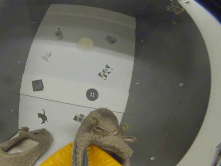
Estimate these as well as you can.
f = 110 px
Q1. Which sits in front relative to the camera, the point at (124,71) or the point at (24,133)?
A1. the point at (24,133)

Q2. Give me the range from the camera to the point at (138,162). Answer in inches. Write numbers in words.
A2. seven inches

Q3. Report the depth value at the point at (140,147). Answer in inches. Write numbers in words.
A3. eight inches

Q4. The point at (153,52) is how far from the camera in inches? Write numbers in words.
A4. eleven inches

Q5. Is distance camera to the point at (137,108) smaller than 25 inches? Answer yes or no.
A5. yes

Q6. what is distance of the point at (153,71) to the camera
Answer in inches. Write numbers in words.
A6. ten inches

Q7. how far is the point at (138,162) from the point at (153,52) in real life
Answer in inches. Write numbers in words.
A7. twelve inches

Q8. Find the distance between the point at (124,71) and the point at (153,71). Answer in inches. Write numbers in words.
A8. five inches

